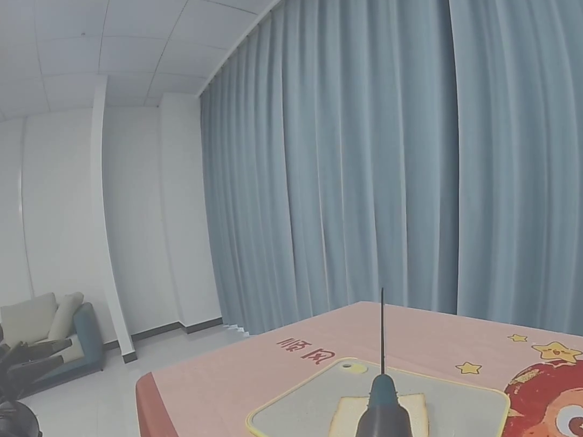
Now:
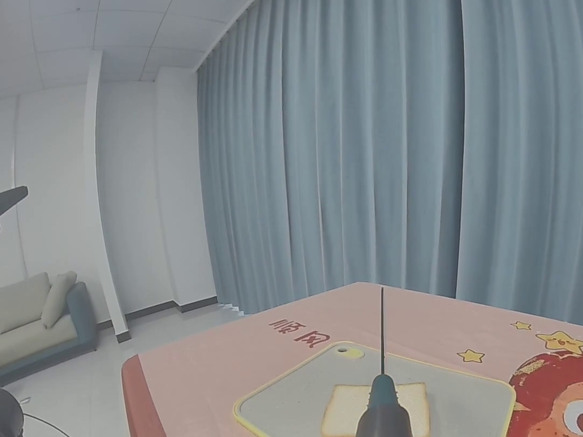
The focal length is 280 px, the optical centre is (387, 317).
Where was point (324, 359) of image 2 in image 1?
[330, 373]
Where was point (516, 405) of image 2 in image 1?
[510, 412]
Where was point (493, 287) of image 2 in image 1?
[492, 302]
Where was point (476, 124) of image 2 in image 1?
[470, 145]
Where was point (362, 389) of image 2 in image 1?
[366, 400]
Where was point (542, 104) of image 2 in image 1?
[533, 122]
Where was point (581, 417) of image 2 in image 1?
[573, 420]
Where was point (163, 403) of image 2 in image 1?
[178, 416]
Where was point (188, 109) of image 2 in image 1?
[192, 133]
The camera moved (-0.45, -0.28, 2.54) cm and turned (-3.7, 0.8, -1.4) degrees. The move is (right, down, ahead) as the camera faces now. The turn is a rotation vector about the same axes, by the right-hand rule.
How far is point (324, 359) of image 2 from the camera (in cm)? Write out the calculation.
Match in image 1: (330, 373)
Lens distortion: small
Corrected for the turn = (330, 373) rotated by (3.7, -0.8, 1.4) degrees = (325, 353)
Parallax in y = 353 − 359 = -6 px, too small to triangulate
Depth ≈ 36.9 cm
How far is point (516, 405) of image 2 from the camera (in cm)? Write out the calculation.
Match in image 1: (510, 412)
Lens distortion: too large to triangulate
Depth ≈ 27.1 cm
